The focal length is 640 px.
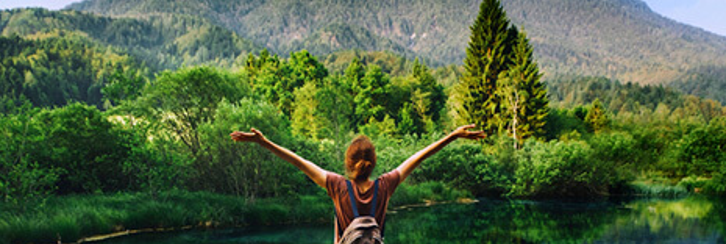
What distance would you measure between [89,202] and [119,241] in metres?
2.78

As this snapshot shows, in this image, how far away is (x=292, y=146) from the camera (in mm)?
24237

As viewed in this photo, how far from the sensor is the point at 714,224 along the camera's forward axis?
21.8 metres

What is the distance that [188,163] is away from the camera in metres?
20.7

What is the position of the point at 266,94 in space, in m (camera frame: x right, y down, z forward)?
(-8.23, -2.33, 54.53)

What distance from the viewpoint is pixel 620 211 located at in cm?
2597

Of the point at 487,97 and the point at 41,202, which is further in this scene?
the point at 487,97

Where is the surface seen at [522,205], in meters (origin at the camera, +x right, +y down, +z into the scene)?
(7.20, 3.77, 28.94)

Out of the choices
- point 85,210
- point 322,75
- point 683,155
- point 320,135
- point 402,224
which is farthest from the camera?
point 322,75

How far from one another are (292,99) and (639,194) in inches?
1148

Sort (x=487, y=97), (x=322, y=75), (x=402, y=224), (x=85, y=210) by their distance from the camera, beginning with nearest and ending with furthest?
(x=85, y=210) < (x=402, y=224) < (x=487, y=97) < (x=322, y=75)

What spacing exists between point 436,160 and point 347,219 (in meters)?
27.1

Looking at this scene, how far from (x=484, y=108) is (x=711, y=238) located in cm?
2960

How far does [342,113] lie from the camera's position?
31.0 metres

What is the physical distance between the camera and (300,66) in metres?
56.2

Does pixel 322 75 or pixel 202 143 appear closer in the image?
pixel 202 143

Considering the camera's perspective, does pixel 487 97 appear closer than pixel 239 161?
No

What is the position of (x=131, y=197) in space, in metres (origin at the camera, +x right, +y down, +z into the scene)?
(-7.08, 2.32, 19.69)

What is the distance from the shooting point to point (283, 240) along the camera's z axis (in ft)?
56.8

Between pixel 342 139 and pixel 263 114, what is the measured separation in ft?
22.3

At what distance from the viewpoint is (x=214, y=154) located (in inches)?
862

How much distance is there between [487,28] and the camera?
162 feet

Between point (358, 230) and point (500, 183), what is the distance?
29847 millimetres
